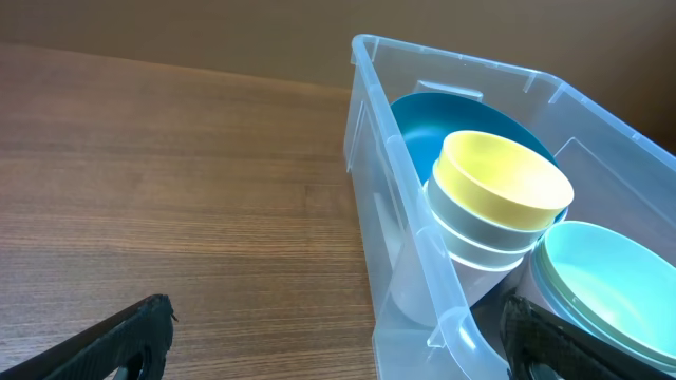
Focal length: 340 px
Robot, how far forward along the approach axis is the yellow cup located at 499,178 from your fingertips?
a) 13.0 cm b) 7.5 cm
a) 13.0 cm
Quick one: lateral offset from the jaws to the yellow cup located at 499,178?
a) left 10.3 cm b) right 10.3 cm
b) right 10.3 cm
